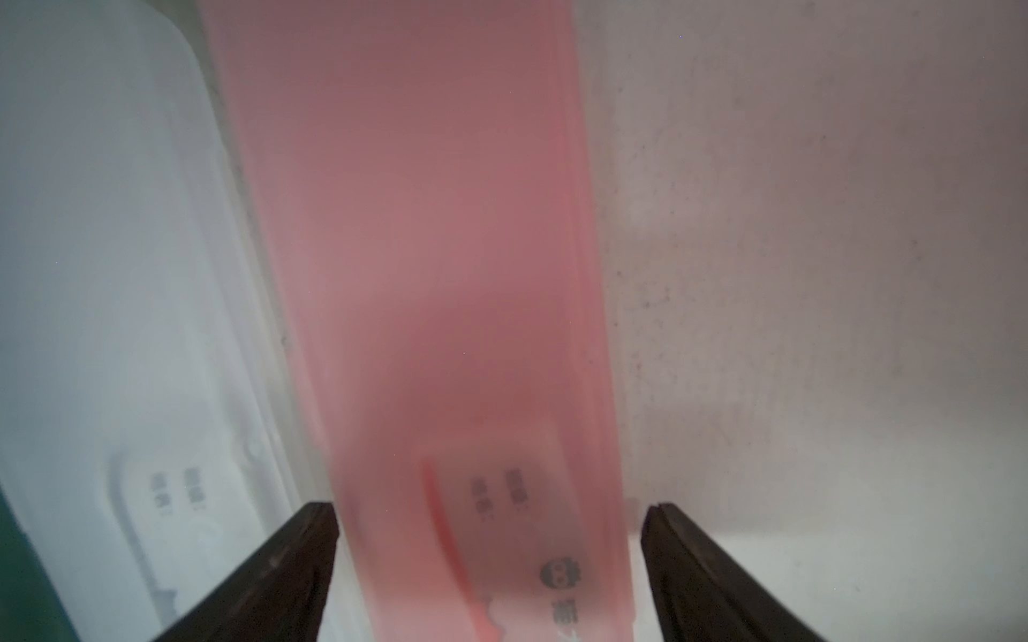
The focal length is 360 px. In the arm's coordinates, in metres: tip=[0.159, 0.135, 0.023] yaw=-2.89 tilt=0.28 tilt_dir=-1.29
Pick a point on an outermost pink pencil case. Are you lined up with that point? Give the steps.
Outermost pink pencil case: at (405, 110)
Where the gripper would land: (505, 481)
Offset right in the image ≈ -0.027 m
Offset up in the image ≈ 0.101 m
Image right, in the arm's axes = (cos(yaw), sin(yaw)) = (cos(-2.89), sin(-2.89)) = (-0.969, -0.249)
Image up, in the arm's axes = (-sin(yaw), cos(yaw)) = (0.249, -0.969)
Move = offset right * image right + offset up * image up = -0.027 * (-0.969, -0.249) + 0.101 * (0.249, -0.969) = (0.051, -0.091) m
New position = tip + move = (0.159, 0.135) + (0.051, -0.091) = (0.210, 0.044) m
Length of the move = sqrt(0.051^2 + (-0.091)^2) = 0.104 m
Lined up (within 0.02 m)? 0.104 >= 0.02, so no
